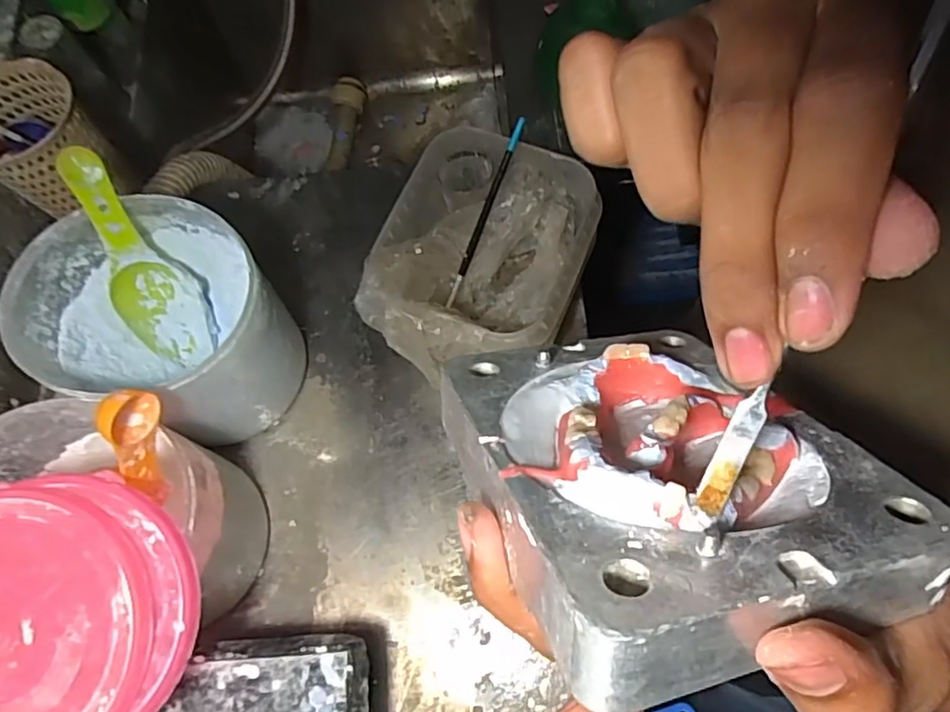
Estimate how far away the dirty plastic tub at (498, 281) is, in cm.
52.5
